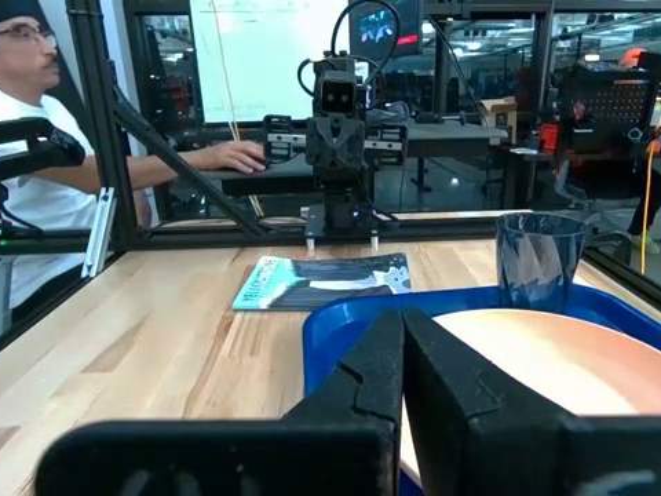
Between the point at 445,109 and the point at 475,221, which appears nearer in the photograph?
the point at 475,221

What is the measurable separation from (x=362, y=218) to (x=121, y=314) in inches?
15.34

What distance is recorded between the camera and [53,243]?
0.745 meters

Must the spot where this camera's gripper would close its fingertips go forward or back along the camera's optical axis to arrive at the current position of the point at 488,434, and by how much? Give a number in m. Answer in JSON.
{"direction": "back", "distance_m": 0.056}

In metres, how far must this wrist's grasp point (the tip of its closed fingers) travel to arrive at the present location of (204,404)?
0.318

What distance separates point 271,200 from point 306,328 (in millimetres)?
690

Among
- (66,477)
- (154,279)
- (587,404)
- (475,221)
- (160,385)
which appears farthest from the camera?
(475,221)

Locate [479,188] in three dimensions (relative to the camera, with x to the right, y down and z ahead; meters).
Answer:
(1.186, -0.474, 3.462)

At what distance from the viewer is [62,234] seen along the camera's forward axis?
76.3 cm

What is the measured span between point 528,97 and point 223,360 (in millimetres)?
3579

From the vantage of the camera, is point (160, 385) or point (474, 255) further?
point (474, 255)

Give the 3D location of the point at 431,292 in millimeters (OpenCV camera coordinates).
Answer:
(120, 53, 518)

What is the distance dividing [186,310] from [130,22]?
3389 mm

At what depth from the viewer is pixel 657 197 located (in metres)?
2.519

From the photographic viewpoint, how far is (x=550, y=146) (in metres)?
2.313

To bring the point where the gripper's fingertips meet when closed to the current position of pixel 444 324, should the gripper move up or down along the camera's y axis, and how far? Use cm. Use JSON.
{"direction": "down", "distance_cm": 5.6}

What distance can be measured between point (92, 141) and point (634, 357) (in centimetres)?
74.1

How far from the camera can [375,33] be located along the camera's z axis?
125.9cm

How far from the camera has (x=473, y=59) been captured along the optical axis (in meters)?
3.336

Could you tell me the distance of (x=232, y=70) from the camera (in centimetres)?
298.5

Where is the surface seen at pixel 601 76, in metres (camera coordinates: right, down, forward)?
(1.341, -0.851, 2.105)

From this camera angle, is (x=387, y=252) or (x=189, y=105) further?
(x=189, y=105)

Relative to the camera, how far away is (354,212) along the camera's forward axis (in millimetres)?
750

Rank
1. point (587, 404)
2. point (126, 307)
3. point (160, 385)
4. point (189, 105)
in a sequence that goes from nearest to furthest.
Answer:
point (587, 404), point (160, 385), point (126, 307), point (189, 105)

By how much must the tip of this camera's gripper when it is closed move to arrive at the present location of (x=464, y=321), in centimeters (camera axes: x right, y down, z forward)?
(11.4, 5.4, 32.2)

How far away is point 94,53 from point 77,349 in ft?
1.393

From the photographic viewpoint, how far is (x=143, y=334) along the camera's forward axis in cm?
49.4
